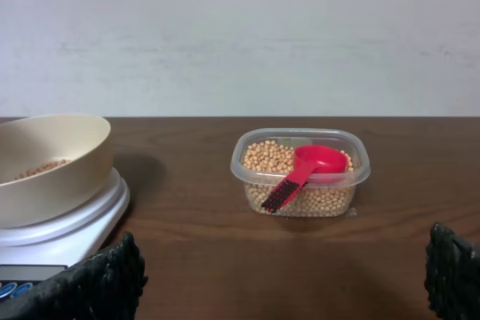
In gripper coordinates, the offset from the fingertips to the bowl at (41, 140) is 0.306 metres left, 0.061 metres down and 0.269 metres forward.
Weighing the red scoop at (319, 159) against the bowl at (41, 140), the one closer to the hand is the red scoop.
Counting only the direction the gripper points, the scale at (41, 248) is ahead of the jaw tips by 0.150 metres.
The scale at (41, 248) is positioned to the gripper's left.
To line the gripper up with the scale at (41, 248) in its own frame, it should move 0.239 metres left and 0.130 metres down.
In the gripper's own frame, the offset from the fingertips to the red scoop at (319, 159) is 0.048 metres right, 0.074 metres down and 0.242 metres forward.
